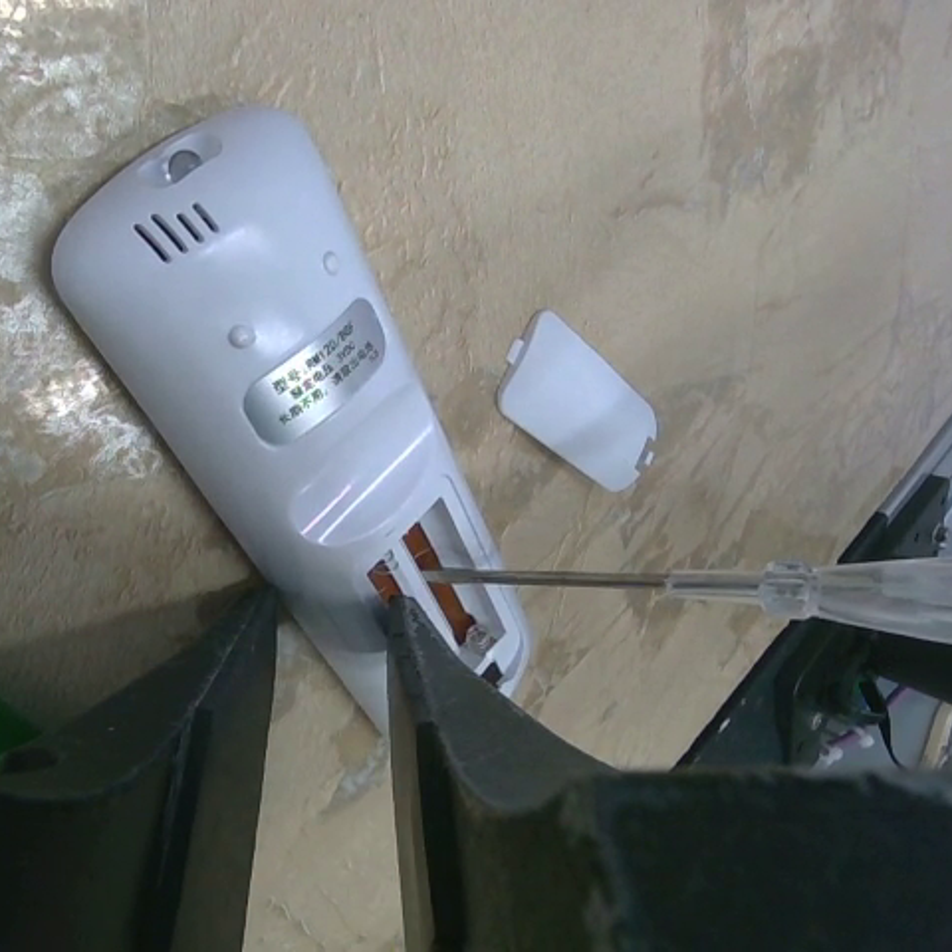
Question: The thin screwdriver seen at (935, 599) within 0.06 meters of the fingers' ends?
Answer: No.

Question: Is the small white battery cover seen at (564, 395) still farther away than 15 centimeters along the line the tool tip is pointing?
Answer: No.

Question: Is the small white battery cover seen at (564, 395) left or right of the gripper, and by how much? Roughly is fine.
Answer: 6 centimeters right.

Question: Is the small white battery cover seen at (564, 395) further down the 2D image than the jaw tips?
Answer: No.

